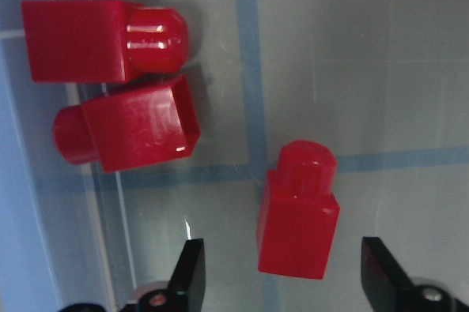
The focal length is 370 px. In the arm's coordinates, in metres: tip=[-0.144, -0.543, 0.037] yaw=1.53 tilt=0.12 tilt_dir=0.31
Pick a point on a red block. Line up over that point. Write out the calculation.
Red block: at (300, 208)
Where the gripper would land: (282, 254)
Error right in the image ~ 0.008 m
Error up in the image ~ 0.021 m
Image right, in the arm's axes = (cos(yaw), sin(yaw)) = (cos(1.53), sin(1.53)) = (0.041, 0.999)
Image up, in the arm's axes = (-sin(yaw), cos(yaw)) = (-0.999, 0.041)
Move = error right * image right + error up * image up = 0.008 * (0.041, 0.999) + 0.021 * (-0.999, 0.041) = (-0.021, 0.009) m
New position = tip + move = (-0.144, -0.543) + (-0.021, 0.009) = (-0.165, -0.534) m
Length of the move = sqrt((-0.021)**2 + 0.009**2) = 0.023 m
Lined up to begin with (within 0.02 m)? 0.023 >= 0.02, so no
